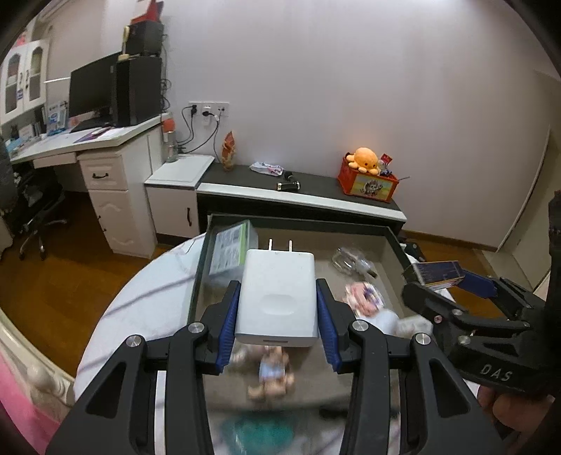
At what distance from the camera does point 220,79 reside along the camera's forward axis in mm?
977

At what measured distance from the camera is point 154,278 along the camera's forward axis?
0.822ft

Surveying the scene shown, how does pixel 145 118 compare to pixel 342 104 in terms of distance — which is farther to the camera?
pixel 342 104

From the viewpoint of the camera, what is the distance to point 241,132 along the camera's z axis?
1187 millimetres

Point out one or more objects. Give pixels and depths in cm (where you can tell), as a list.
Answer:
- dark green box [301,224]: 30.8 cm
- teal dome [259,431]
- doll [271,371]: 16.2 cm
- white wall charger [276,298]: 10.0 cm

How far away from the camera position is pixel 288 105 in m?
1.085

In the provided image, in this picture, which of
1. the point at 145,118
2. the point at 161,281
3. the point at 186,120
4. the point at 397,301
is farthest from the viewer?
the point at 186,120

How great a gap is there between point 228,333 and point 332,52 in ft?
4.409

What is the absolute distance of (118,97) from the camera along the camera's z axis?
697 mm

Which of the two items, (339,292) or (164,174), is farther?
(164,174)

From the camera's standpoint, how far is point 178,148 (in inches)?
48.23

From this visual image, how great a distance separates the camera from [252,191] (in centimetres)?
106.3

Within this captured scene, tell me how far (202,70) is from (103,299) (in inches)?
54.67

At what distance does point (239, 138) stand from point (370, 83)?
87.0 cm

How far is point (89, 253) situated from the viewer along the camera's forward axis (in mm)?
1032

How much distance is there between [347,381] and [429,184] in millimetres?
1719

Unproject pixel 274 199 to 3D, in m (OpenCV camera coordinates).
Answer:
(-0.003, -0.150, 1.047)

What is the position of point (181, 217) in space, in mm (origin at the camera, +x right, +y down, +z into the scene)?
(-514, -74, 1111)
